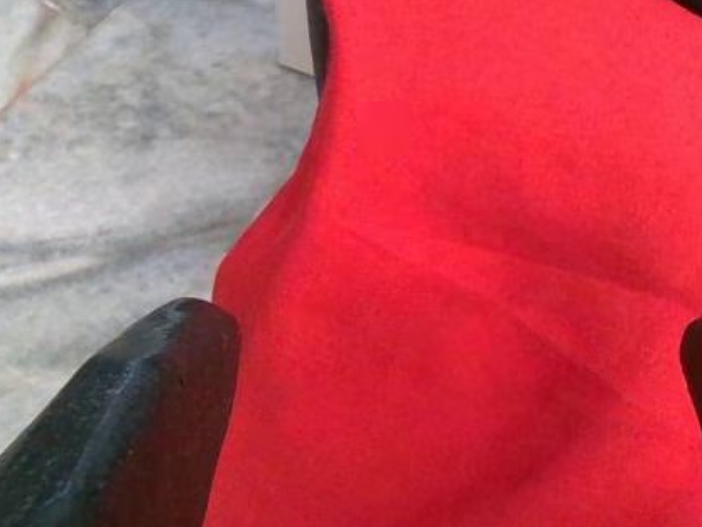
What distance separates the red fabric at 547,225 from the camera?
220 millimetres or so.
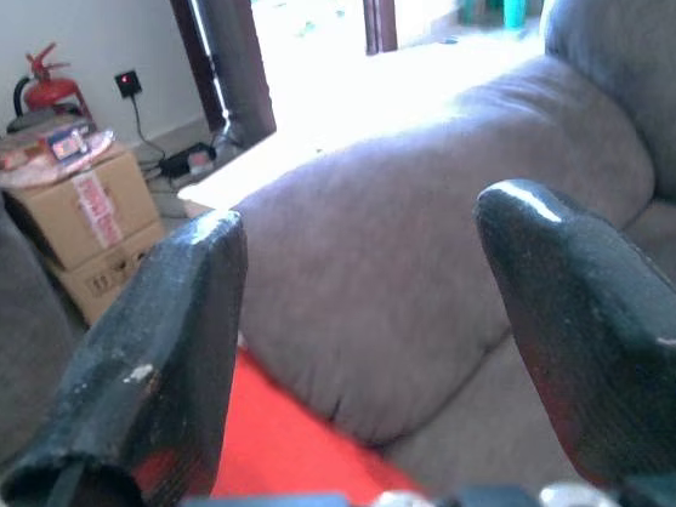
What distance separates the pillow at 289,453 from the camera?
403 millimetres or so.
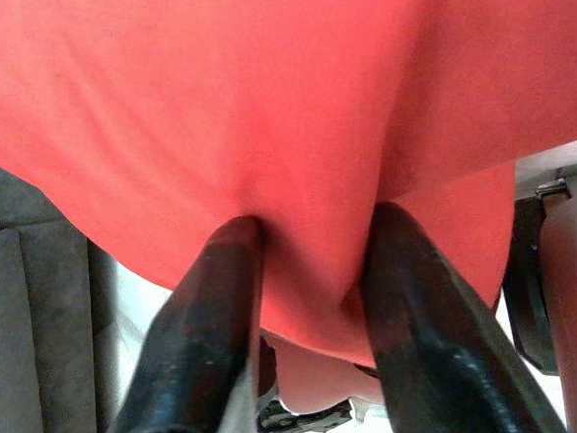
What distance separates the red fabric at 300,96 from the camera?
68 millimetres or so.
